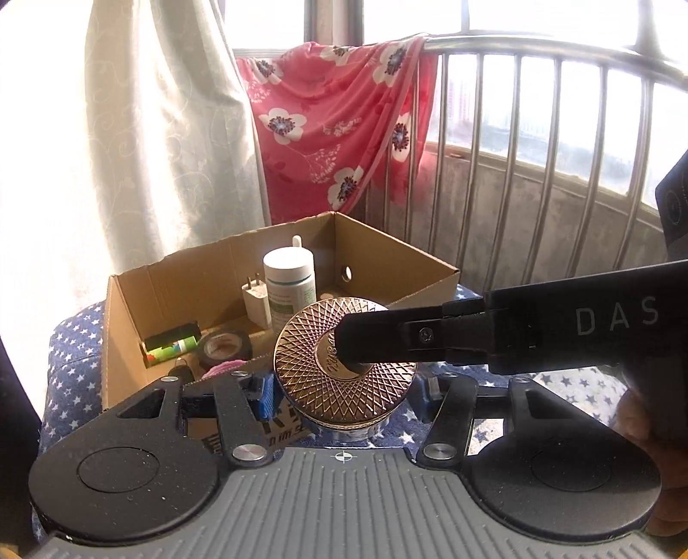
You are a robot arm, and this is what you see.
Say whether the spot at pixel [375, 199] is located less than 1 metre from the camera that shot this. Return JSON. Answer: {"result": false}
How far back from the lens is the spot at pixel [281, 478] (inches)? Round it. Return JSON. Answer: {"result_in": 2}
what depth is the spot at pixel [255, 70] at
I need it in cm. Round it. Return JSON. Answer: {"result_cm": 131}
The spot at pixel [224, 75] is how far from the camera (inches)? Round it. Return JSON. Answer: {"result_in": 34}
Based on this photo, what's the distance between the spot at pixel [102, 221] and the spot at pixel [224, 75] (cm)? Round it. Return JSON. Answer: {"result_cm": 62}
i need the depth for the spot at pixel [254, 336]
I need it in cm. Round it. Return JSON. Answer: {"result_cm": 37}
